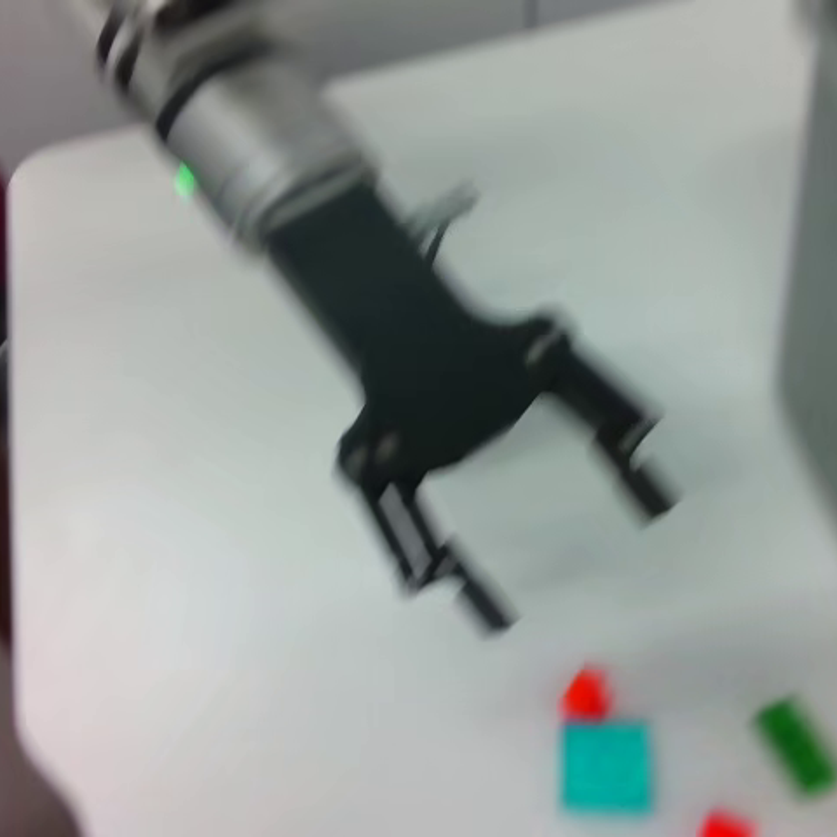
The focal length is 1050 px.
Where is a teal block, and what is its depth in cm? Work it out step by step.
Pixel: (605, 757)
Edge pixels: (562, 768), (651, 768)
Apparent size = 651 − 562 = 89 px
Physical size ≈ 3.1 cm
Depth = focal length × physical size / apparent size = 1050 × 3.1 / 89 = 36.6 cm
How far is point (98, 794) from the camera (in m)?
0.392
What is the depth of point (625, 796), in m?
0.362
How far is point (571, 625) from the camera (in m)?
0.412
